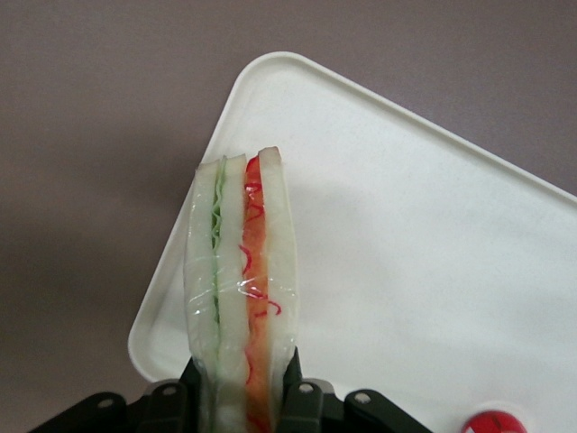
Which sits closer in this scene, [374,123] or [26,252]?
[374,123]

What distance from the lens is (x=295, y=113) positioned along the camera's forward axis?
241 millimetres

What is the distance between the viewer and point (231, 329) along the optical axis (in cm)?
13.5

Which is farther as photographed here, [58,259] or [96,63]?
[58,259]

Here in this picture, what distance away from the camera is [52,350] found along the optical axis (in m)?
0.289

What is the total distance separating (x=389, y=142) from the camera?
0.796ft

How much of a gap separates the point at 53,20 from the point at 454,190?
0.303m

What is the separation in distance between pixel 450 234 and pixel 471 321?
0.071 m

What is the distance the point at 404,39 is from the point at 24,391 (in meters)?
0.408

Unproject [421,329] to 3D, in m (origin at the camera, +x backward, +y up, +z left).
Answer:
(-0.268, -0.084, -0.100)

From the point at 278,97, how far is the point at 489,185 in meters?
0.160

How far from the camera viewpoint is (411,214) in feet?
0.824

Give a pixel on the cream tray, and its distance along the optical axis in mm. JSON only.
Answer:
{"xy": [415, 244], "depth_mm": 255}

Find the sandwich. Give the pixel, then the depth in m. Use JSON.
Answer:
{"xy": [241, 289], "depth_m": 0.143}

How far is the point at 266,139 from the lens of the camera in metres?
0.245

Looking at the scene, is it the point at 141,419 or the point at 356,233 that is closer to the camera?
the point at 141,419

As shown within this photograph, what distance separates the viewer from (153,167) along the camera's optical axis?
25.6 cm

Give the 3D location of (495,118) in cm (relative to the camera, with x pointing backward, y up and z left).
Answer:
(-23.7, 7.0, -13.9)

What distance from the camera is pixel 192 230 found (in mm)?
161
